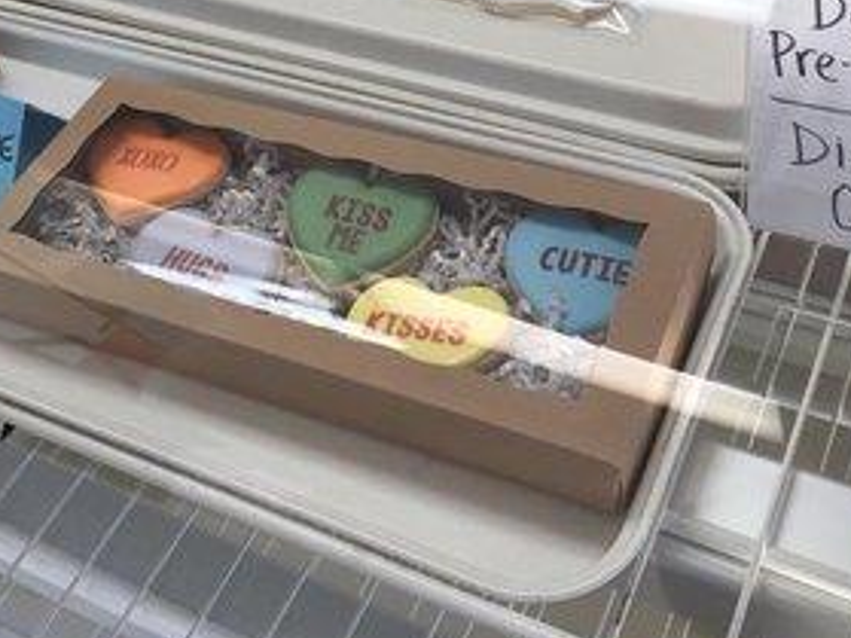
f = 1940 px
width (the green heart cookie seen at (x=358, y=227)): 0.067 m
physical length of the heart-shaped cookie seen at (x=434, y=322): 0.069 m
